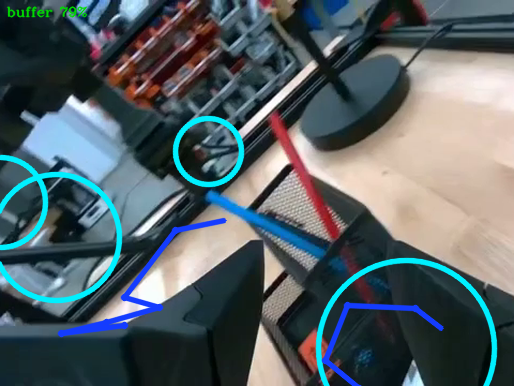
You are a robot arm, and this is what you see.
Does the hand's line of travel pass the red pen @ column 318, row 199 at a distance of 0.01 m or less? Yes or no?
no

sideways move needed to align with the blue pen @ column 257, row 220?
left by 0.034 m

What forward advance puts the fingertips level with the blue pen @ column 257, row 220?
0.123 m

